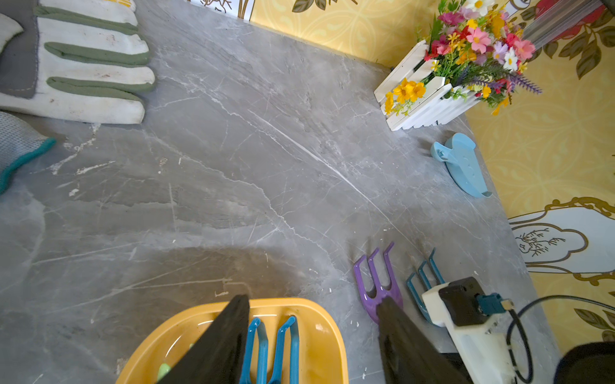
In the photo, is the white glove @ 84,90 right or left of the handle @ 440,152?
1) right 2) left
Answer: 2)
Which vertical direction in the image is the white glove @ 84,90 from the handle @ 440,152? Select up or down.
1) down 2) up
Answer: 2)
to bring the handle @ 440,152 to the white glove @ 84,90, closer to camera or farther from camera?
1) closer 2) farther
Answer: 1)
